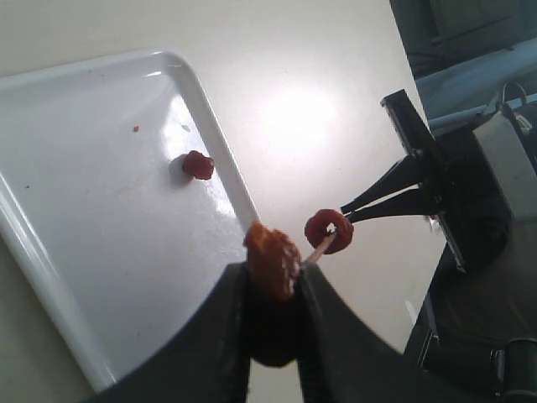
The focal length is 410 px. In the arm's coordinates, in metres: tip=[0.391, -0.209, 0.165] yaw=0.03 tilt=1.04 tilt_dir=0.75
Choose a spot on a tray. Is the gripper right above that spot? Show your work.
Tray: pixel (50, 276)
Going straight down, the gripper lands at: (7, 290)
Offset right in the image ≈ 0.021 m
Offset up in the image ≈ 0.007 m
Image right, in the arm's axes = (cos(yaw), sin(yaw)) = (cos(0.03), sin(0.03)) = (1.000, 0.030)
Image up, in the arm's axes = (-sin(yaw), cos(yaw)) = (-0.030, 1.000)
Move = offset right × image right + offset up × image up = 0.021 × (1.000, 0.030) + 0.007 × (-0.030, 1.000) = (0.021, 0.008) m
Target = tip + move = (0.391, -0.209) + (0.021, 0.008) = (0.412, -0.201) m
Length of the move = √(0.021² + 0.008²) = 0.022 m
Lined up (within 0.02 m)? 0.022 ≥ 0.02, so no
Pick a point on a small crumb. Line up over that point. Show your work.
Small crumb: pixel (135, 128)
Going straight down, the gripper lands at: (7, 290)
Offset right in the image ≈ 0.071 m
Offset up in the image ≈ 0.117 m
Image right, in the arm's axes = (cos(yaw), sin(yaw)) = (cos(0.03), sin(0.03)) = (1.000, 0.030)
Image up, in the arm's axes = (-sin(yaw), cos(yaw)) = (-0.030, 1.000)
Move = offset right × image right + offset up × image up = 0.071 × (1.000, 0.030) + 0.117 × (-0.030, 1.000) = (0.067, 0.119) m
Target = tip + move = (0.391, -0.209) + (0.067, 0.119) = (0.458, -0.090) m
Length of the move = √(0.067² + 0.119²) = 0.137 m
Lined up to begin with (within 0.02 m)? 0.137 ≥ 0.02, so no
